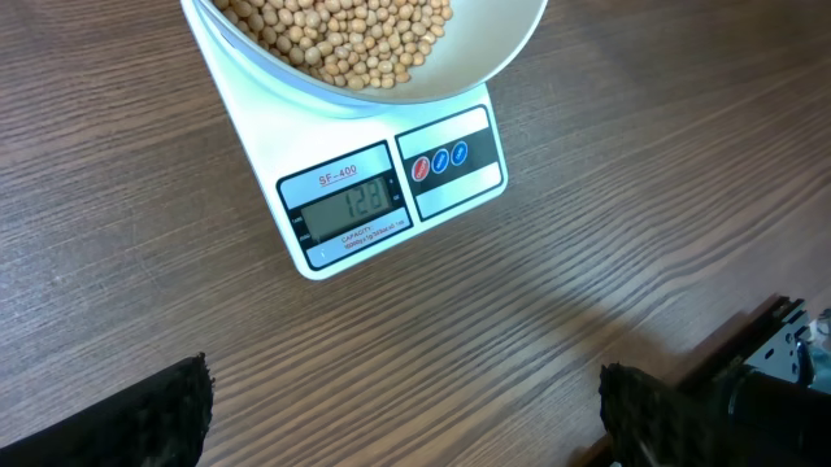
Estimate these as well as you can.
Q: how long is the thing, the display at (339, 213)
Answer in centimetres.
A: 5.0 cm
